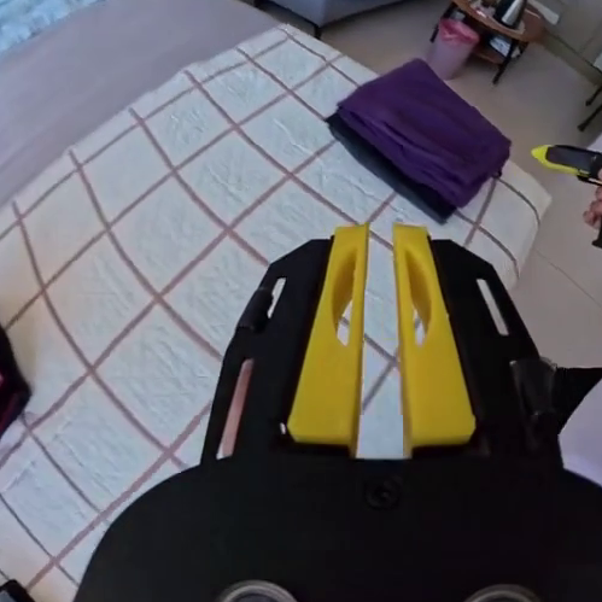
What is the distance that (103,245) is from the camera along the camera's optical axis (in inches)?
25.07

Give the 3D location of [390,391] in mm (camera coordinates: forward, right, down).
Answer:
(590, 154, 166)

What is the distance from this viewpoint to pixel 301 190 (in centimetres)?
69.7

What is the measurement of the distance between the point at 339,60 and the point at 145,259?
2.563ft

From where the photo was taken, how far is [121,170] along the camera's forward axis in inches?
27.17

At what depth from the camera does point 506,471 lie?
0.050 metres

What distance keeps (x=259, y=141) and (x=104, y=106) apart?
483mm

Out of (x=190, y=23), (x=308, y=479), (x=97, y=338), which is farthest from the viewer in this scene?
(x=190, y=23)

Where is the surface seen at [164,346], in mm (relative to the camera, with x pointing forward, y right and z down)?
(590, -244, 86)

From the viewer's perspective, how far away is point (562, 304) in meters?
1.438

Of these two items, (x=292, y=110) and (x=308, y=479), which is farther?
(x=292, y=110)

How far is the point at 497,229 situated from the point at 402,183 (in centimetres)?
28.0

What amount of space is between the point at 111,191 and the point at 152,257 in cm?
20.6

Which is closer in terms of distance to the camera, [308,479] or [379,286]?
[308,479]

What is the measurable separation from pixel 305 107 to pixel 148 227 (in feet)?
1.589

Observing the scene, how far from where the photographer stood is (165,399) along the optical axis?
0.563 metres

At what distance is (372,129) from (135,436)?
790 mm

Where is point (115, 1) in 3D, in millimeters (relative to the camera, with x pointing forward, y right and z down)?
(946, -868, -1161)

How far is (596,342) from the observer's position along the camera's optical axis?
4.541 feet

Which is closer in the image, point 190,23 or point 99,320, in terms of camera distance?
point 99,320

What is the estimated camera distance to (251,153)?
0.718m

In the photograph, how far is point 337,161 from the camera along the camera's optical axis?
28.55 inches

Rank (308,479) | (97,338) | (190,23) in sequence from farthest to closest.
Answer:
(190,23) → (97,338) → (308,479)
